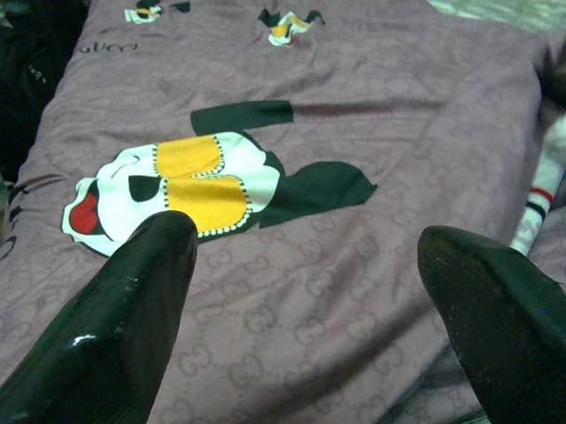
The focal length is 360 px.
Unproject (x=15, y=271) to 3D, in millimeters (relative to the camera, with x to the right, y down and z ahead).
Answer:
(-196, 44, 263)

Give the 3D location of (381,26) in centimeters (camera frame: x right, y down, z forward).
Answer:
(14.5, -27.7, 53.5)

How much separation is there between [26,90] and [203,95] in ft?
2.035

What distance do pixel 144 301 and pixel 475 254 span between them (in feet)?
0.216

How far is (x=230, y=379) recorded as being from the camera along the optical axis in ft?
0.518

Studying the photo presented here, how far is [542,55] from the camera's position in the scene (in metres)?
0.406

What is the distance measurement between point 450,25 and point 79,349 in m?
0.592

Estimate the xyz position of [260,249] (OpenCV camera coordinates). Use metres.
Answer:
(-0.014, 0.023, 0.219)

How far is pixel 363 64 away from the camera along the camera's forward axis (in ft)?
1.464

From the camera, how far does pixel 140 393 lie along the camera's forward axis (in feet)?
0.218

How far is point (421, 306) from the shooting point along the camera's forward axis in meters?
0.178

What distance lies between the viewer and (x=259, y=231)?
0.233m

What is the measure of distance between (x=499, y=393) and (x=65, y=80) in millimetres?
638

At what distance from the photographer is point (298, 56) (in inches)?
19.30

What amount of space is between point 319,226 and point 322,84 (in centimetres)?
25.1

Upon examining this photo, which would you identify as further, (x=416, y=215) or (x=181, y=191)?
(x=181, y=191)

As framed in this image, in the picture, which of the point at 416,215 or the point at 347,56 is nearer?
the point at 416,215

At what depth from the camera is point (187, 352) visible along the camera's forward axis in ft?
0.550

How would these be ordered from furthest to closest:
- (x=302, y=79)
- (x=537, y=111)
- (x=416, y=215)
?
(x=302, y=79), (x=537, y=111), (x=416, y=215)

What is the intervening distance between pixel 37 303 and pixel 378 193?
226 millimetres

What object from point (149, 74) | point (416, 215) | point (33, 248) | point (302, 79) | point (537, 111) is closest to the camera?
point (416, 215)

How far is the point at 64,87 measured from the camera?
20.18 inches

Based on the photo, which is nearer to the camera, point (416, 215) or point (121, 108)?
point (416, 215)
